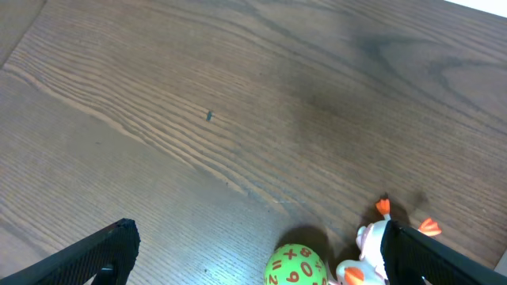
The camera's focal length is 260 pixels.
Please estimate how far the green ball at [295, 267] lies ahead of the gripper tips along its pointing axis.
roughly 101 mm
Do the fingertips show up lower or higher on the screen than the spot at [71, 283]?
higher
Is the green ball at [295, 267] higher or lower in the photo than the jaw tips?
lower
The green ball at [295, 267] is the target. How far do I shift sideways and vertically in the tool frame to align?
39 mm right, then 148 mm down
